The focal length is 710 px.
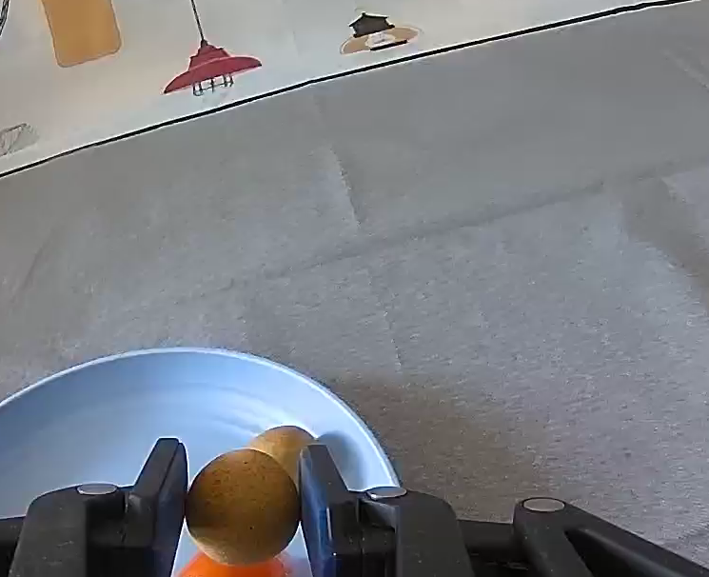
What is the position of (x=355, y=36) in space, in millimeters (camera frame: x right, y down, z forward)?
(5, -202, 552)

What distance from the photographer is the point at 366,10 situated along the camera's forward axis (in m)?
0.57

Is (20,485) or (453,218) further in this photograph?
(453,218)

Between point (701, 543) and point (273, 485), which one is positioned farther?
point (701, 543)

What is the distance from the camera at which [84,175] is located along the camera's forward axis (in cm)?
46.6

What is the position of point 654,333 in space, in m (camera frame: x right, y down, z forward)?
(0.125, 0.018, 0.279)

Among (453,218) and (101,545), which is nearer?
(101,545)

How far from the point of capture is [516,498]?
9.23 inches

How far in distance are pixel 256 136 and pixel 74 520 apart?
39.6 centimetres

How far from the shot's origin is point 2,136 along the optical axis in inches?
21.22

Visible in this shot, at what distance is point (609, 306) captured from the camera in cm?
29.5

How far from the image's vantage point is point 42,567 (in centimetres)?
7.3

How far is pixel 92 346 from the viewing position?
33.3 centimetres

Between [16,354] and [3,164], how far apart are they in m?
0.24

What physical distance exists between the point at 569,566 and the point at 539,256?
0.853ft

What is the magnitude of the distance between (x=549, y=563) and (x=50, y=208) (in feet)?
1.42

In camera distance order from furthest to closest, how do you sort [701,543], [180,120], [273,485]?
1. [180,120]
2. [701,543]
3. [273,485]

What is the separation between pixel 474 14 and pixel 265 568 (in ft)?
1.56

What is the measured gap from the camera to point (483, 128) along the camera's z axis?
0.42m

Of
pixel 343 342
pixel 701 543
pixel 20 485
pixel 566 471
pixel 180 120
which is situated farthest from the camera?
pixel 180 120

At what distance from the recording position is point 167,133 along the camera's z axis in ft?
1.61

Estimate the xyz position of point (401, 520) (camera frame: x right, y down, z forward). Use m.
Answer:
(0.007, 0.032, 0.096)
